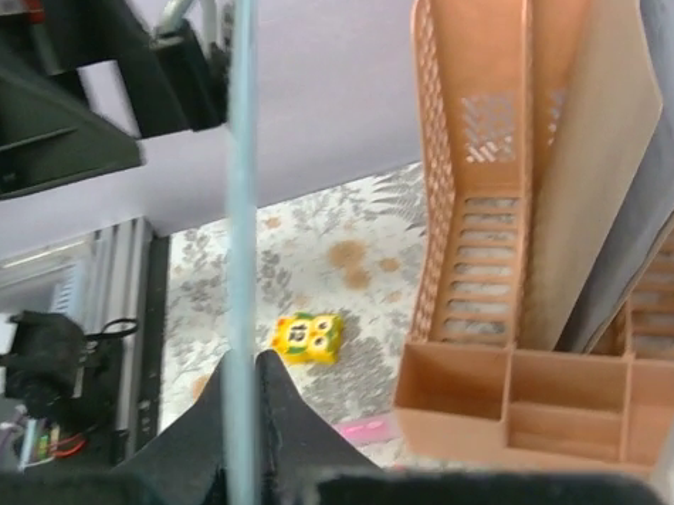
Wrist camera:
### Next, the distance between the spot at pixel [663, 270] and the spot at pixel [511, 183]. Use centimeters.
17.3cm

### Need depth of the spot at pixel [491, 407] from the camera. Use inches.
20.8in

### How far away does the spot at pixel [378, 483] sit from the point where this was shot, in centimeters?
3.3cm

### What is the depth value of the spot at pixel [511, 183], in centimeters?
70.2cm

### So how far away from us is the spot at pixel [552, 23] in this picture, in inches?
21.7in

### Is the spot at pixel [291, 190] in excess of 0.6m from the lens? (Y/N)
Y

